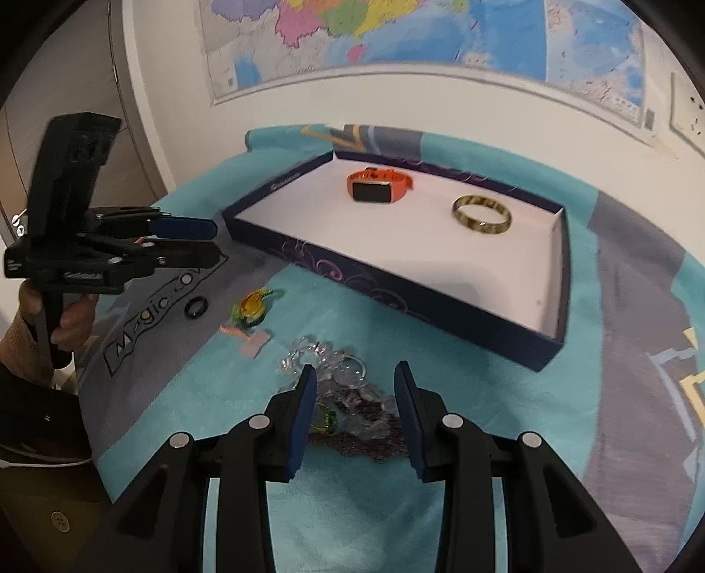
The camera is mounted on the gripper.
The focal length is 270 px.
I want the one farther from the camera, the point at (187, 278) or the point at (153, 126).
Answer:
The point at (153, 126)
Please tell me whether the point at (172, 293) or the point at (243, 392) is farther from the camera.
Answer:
The point at (172, 293)
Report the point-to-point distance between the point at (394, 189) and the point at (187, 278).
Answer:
221 millimeters
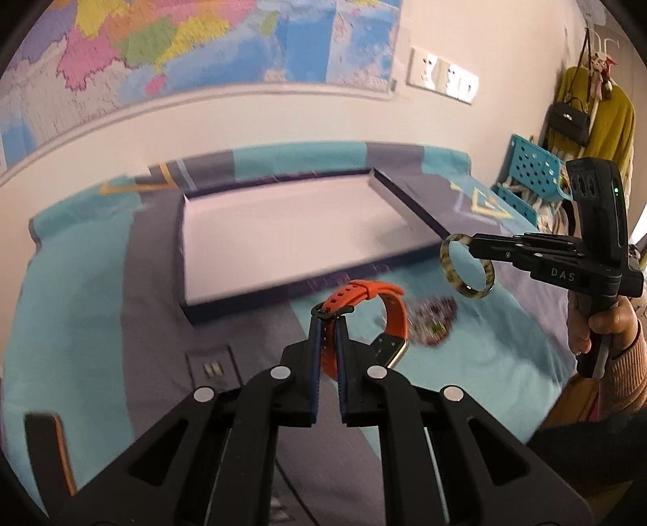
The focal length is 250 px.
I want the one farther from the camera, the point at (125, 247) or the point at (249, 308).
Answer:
The point at (125, 247)
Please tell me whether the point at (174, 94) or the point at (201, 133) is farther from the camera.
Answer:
The point at (201, 133)
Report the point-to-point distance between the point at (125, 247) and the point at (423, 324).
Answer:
352 millimeters
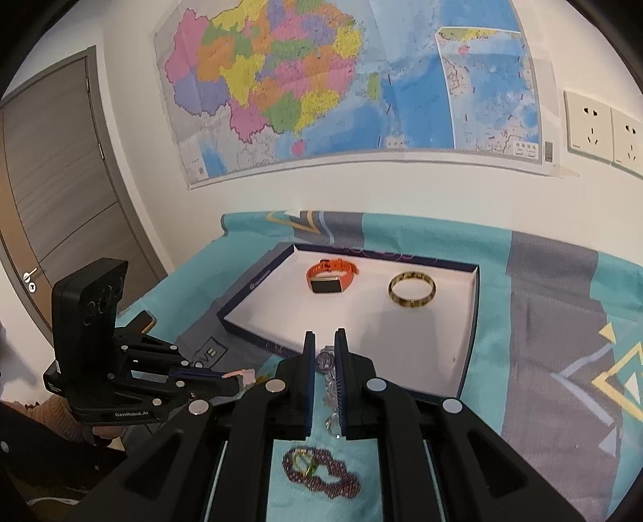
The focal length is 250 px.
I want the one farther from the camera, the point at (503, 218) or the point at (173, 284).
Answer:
The point at (173, 284)
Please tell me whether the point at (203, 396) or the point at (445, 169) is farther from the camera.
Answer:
The point at (445, 169)
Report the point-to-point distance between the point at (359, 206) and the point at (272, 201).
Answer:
221 millimeters
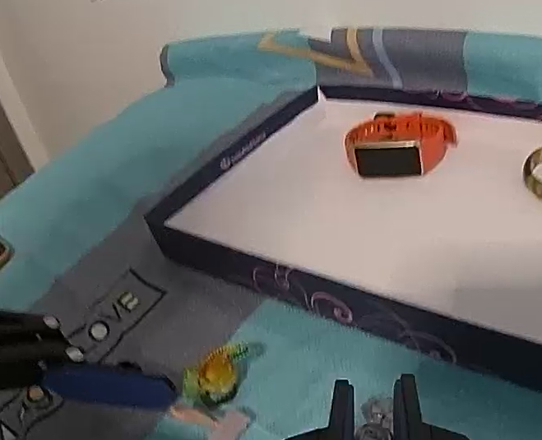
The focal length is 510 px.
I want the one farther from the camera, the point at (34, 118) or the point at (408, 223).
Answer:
The point at (34, 118)
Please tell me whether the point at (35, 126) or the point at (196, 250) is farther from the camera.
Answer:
The point at (35, 126)
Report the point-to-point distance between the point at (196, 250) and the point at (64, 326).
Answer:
103 millimeters
